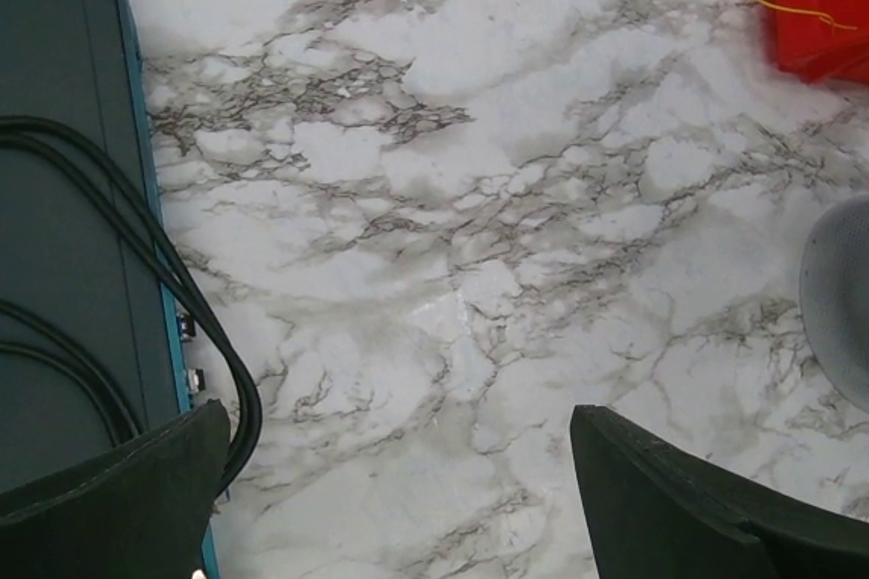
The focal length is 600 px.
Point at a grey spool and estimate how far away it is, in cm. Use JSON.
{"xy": [840, 305], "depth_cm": 49.8}
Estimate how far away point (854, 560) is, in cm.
5.4
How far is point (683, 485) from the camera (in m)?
0.092
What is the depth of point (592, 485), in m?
0.133
